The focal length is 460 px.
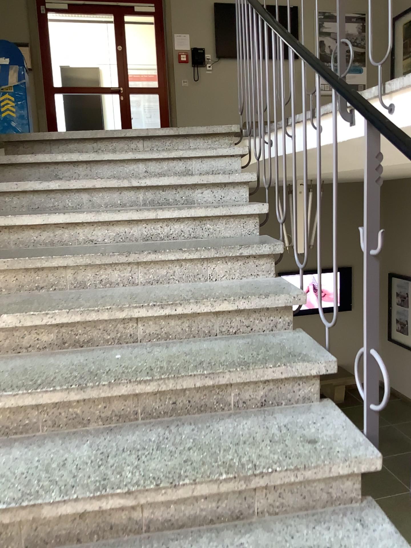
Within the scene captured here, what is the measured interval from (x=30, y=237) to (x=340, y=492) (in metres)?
1.74

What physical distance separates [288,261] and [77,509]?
1.26 metres

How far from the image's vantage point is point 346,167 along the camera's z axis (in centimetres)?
268

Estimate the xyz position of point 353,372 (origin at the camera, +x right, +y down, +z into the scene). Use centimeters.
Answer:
(45, 31, 137)

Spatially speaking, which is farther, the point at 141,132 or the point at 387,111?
the point at 141,132

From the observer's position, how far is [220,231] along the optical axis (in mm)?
2223

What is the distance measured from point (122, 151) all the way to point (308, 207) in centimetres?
157

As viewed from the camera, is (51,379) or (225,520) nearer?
(225,520)

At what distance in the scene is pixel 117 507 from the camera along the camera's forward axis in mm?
1154

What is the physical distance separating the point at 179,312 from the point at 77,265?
593mm

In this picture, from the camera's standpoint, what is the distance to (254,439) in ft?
4.42

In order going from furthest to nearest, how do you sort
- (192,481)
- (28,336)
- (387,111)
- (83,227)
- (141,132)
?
(141,132) > (83,227) > (387,111) > (28,336) > (192,481)

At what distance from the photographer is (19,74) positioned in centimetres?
453

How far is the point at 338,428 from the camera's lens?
1.39 meters

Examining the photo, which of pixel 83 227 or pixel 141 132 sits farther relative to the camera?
pixel 141 132

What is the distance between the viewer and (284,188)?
2.12 metres

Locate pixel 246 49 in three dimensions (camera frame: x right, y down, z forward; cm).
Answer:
(25, -133, 278)

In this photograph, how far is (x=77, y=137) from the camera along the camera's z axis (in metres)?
3.14

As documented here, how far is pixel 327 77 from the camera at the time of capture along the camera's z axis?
1.59m

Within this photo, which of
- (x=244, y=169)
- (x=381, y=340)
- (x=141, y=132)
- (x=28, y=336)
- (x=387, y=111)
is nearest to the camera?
(x=381, y=340)

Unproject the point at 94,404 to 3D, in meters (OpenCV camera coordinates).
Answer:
(-0.35, 0.43, 1.44)

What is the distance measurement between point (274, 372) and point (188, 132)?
6.45ft

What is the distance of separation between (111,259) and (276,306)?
78 cm
